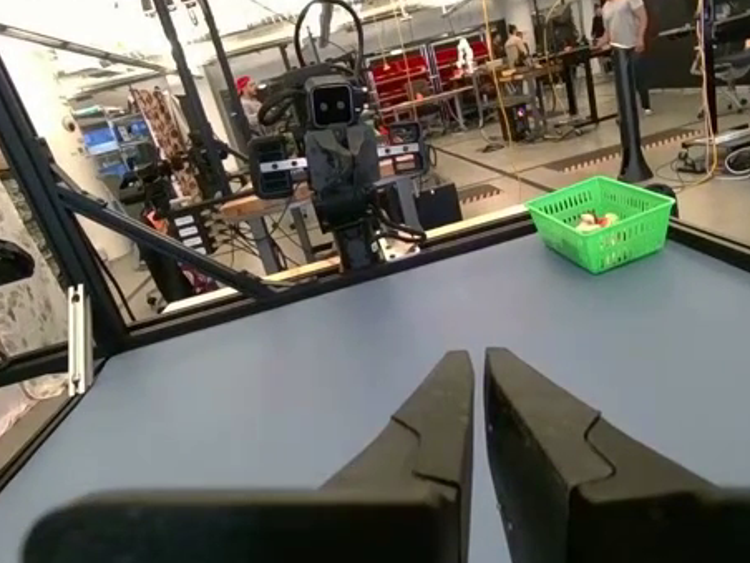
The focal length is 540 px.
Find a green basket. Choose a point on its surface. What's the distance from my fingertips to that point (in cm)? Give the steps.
Where the fingertips would meet: pixel (469, 377), depth ≈ 10.9 cm
Green basket: pixel (603, 248), depth ≈ 57.9 cm
Forward = object depth − fingertip depth = 57.9 − 10.9 = 47.0 cm
Right of the fingertips ≈ 19.0 cm
Down from the fingertips ≈ -5.8 cm
Distance = √(forward² + right² + down²) = √(47.0² + 19.0² + (-5.8)²) = 51.0 cm
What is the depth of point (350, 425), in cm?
41.7
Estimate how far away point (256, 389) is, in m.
0.51
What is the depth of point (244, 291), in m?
0.74
